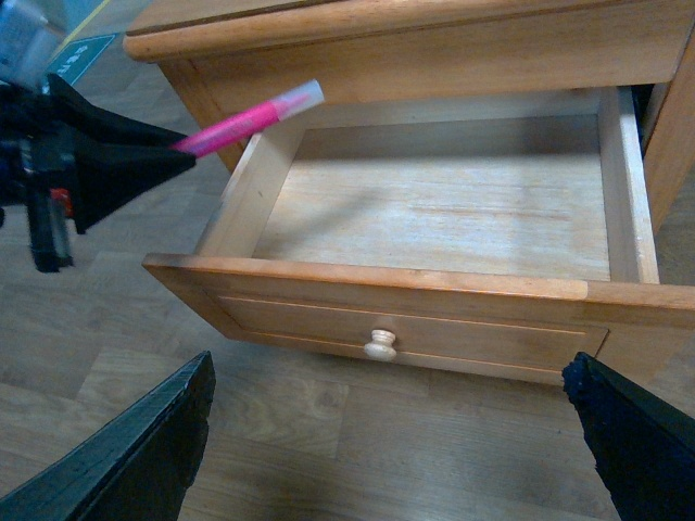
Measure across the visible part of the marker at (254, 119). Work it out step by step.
Physical size ≈ 10.6 cm
Edge pixels: (183, 152), (322, 89)
Apparent size = √((322 − 183)² + (152 − 89)²) = 153 px
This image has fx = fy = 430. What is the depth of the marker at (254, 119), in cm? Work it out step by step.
Distance = focal length × physical size / apparent size = 430 × 10.6 / 153 = 29.8 cm
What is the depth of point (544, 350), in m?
0.287
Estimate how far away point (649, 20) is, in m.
0.264
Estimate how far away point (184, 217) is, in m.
1.002
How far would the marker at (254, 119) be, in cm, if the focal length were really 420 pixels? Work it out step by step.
Distance = focal length × physical size / apparent size = 420 × 10.6 / 153 = 29.1 cm
